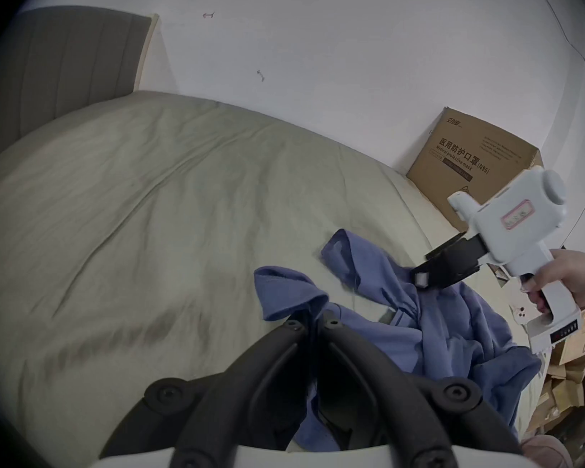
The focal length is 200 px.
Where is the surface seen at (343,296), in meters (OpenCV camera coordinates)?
(0.052, 0.064, 0.199)

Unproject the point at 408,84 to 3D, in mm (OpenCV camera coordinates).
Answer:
(548, -734, 701)

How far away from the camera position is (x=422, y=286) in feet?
0.763

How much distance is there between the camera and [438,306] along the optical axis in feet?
0.685

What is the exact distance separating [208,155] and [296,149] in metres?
0.273

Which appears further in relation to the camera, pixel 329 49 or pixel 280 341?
pixel 329 49

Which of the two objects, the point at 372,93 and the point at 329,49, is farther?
the point at 372,93

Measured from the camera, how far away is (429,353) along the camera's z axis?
0.492 feet

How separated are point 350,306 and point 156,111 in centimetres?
64.6

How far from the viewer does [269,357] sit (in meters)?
0.068

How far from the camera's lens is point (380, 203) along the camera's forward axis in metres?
0.452

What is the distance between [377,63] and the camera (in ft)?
2.131

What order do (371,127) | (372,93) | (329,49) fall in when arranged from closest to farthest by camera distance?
1. (329,49)
2. (372,93)
3. (371,127)

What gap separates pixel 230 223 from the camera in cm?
21.8

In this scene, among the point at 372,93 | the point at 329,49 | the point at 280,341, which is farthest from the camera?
the point at 372,93

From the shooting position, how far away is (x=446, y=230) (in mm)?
551

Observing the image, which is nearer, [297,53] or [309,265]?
[309,265]

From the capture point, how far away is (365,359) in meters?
0.062

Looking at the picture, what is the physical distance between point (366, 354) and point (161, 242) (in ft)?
0.602

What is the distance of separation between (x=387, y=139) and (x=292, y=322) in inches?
42.98

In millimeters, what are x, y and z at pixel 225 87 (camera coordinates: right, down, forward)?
(-308, -634, 713)

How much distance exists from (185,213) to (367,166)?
711 mm

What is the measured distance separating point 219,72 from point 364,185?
0.782 metres
